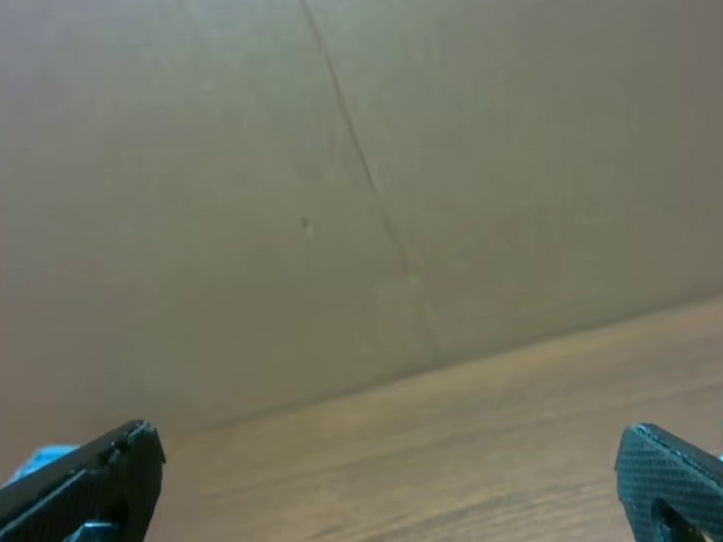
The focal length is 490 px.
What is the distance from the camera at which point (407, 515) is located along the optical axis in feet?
1.446

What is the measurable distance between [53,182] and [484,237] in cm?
57.8

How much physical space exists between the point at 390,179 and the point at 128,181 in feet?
1.139

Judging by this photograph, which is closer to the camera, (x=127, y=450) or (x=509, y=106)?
(x=127, y=450)

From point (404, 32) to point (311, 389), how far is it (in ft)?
1.622

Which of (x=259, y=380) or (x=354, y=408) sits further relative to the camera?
(x=259, y=380)

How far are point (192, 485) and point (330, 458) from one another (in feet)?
0.658

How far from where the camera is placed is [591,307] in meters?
0.620

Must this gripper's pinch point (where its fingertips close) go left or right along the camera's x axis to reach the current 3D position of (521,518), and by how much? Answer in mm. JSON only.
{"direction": "right", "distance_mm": 125}

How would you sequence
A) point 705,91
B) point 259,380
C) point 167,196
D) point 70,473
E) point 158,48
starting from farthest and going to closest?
point 259,380, point 167,196, point 158,48, point 705,91, point 70,473

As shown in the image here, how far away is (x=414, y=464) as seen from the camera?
1.651 ft

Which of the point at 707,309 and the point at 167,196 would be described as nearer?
the point at 707,309

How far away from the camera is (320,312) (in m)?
0.682

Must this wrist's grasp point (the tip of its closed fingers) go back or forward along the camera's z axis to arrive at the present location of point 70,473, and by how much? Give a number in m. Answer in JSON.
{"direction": "back", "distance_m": 0.022}

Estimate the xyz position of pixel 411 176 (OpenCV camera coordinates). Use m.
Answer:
(0.063, -0.116, 0.602)

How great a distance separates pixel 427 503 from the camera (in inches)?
17.53

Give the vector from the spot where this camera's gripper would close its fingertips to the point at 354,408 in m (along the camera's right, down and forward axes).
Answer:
(-0.013, 0.151, 0.566)

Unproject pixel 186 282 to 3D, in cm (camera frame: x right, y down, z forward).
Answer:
(-24.4, 1.6, 69.8)

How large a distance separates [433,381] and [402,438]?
11.6 centimetres

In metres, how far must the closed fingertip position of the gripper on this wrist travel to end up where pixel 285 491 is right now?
0.505

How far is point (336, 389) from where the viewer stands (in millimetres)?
720

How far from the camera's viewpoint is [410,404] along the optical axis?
618mm

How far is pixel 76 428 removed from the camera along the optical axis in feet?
2.700

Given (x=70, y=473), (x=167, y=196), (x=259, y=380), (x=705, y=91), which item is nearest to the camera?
(x=70, y=473)

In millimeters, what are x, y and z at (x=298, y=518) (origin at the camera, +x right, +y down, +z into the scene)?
(-62, 250, 495)

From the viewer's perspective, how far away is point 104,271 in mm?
712

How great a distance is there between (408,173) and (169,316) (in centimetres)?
40.1
